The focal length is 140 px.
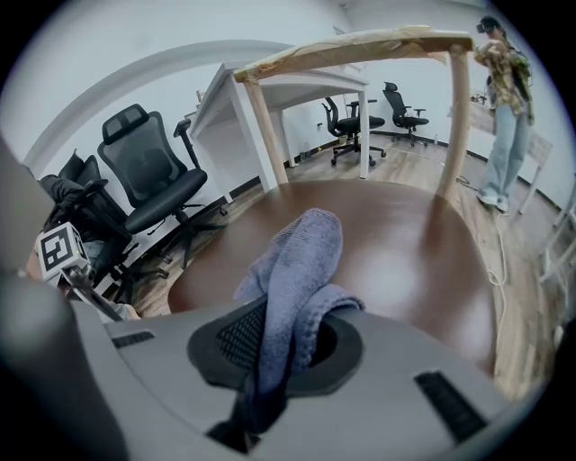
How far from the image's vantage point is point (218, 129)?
38.70 inches

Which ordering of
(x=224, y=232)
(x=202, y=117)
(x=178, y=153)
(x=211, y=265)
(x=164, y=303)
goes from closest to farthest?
(x=211, y=265) → (x=224, y=232) → (x=202, y=117) → (x=164, y=303) → (x=178, y=153)

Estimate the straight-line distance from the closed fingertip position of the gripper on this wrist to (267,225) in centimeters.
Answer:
11.9

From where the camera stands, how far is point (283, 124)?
132.0cm

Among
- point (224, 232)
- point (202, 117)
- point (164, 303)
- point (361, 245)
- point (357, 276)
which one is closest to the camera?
point (357, 276)

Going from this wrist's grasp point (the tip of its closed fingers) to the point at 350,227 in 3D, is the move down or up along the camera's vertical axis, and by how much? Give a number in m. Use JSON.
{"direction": "up", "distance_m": 0.057}

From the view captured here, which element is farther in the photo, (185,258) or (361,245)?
(185,258)

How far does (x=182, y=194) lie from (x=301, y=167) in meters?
1.366

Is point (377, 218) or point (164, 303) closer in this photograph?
point (377, 218)

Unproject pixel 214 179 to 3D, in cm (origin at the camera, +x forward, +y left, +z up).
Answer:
(116.9, 62.4, 48.2)

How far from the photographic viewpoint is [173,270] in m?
0.810

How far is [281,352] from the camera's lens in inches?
2.94

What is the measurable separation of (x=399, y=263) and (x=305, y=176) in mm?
1349

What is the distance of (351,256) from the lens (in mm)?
130

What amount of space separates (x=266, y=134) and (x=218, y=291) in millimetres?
288

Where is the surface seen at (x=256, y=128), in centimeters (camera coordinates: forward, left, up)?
(34.8, 7.4, 30.6)

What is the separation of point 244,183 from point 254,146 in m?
1.072

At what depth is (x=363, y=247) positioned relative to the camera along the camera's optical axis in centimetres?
13.3

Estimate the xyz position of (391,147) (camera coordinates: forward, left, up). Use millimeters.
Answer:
(1539, -1683, 1269)

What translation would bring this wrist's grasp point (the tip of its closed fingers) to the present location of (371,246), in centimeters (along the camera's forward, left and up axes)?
(2.5, -10.4, 3.6)

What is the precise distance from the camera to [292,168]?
1583mm

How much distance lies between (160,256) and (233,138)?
1209mm

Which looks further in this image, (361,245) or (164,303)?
(164,303)

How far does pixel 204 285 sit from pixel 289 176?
4.789 ft

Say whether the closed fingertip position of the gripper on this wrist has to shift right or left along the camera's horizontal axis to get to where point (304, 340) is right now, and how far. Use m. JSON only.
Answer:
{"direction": "right", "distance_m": 0.021}

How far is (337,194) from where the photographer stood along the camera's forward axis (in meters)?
0.214

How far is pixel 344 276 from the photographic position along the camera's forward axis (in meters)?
0.118
